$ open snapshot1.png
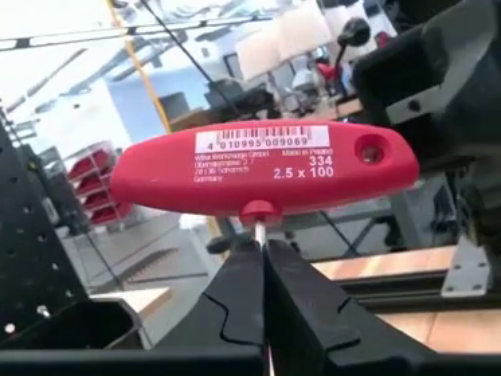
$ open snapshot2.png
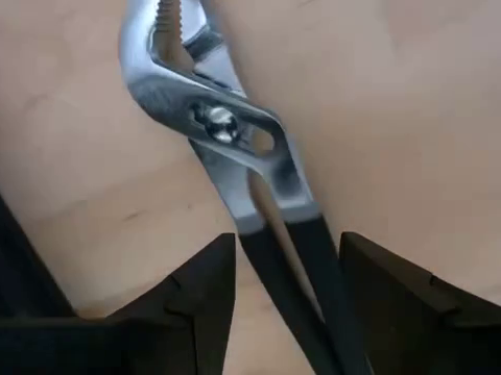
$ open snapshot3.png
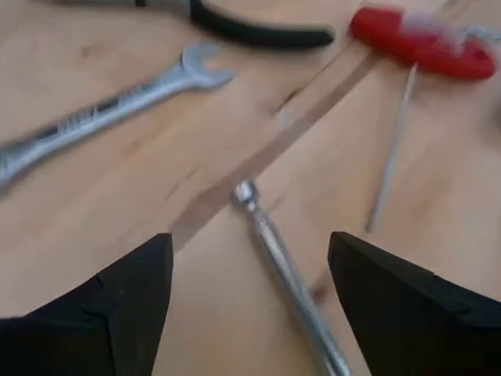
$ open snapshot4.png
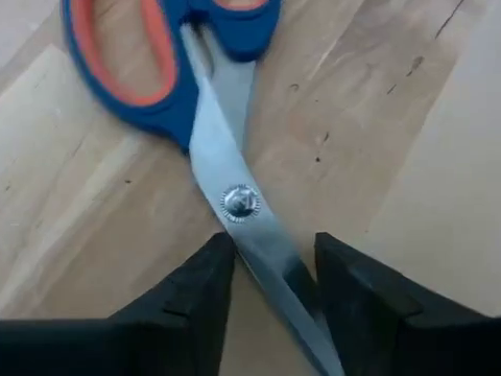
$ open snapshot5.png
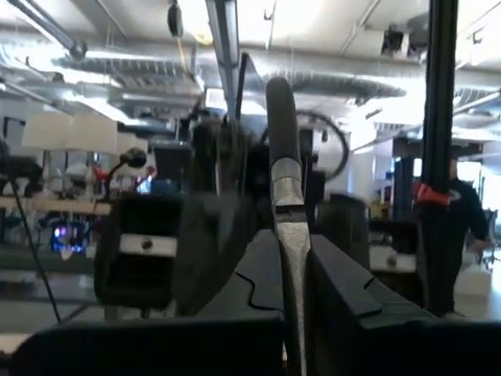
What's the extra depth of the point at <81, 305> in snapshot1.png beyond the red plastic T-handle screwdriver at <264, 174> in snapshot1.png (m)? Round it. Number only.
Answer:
0.2
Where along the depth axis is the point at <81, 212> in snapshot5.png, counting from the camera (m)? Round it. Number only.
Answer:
1.9
